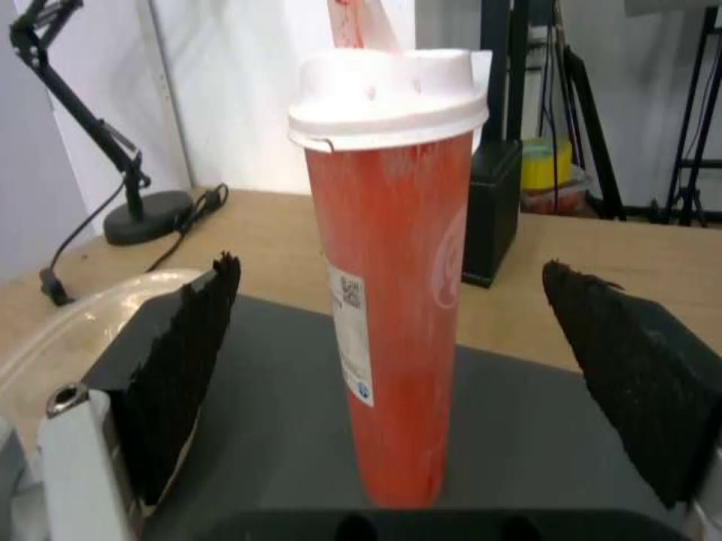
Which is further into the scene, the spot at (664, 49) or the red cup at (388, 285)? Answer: The spot at (664, 49) is more distant.
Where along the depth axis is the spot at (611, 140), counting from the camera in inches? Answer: Approximately 88.8 in.
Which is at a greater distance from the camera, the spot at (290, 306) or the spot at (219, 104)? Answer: The spot at (219, 104) is the more distant one.
